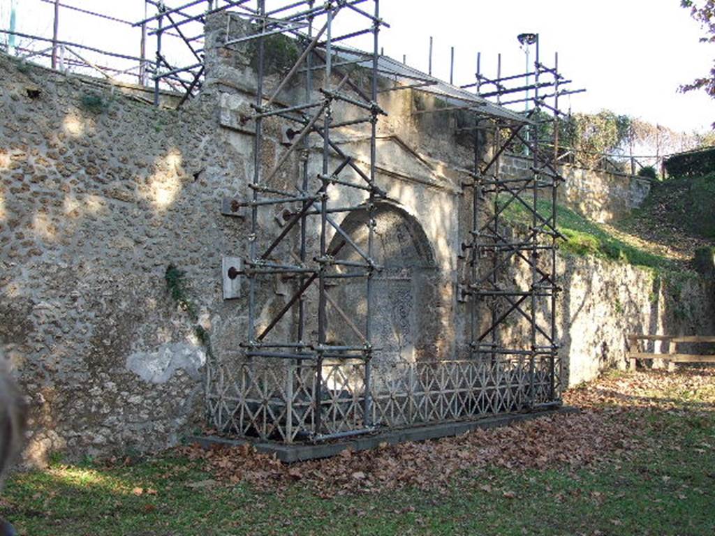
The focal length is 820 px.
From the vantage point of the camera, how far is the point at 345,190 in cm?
1245

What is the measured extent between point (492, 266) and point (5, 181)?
9.74 meters

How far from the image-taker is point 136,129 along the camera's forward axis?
968cm

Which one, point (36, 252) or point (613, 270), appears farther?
point (613, 270)

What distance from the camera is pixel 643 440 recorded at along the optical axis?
11273 mm

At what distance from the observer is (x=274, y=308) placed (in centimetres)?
1112

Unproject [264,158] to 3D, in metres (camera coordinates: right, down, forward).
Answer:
(-1.27, -1.50, 11.23)

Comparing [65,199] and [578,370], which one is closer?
[65,199]

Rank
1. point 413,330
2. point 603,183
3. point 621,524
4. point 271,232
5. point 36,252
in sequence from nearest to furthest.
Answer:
point 621,524 → point 36,252 → point 271,232 → point 413,330 → point 603,183

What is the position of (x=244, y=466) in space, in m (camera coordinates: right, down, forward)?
(-1.20, 2.10, 8.62)

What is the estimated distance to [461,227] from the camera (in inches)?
598

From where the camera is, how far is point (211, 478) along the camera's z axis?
8406mm

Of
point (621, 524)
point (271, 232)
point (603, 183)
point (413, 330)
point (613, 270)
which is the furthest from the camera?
point (603, 183)

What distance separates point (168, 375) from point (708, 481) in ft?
20.5

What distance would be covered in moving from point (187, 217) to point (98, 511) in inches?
163

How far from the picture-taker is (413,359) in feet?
48.5

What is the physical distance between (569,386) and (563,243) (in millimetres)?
4311

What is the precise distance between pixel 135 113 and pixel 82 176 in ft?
3.58

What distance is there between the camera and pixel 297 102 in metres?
12.0

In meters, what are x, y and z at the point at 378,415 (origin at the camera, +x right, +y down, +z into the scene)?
(0.28, 1.98, 10.94)

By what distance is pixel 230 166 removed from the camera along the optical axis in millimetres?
10742

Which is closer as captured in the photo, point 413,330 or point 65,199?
point 65,199

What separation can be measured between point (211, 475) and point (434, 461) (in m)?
2.59
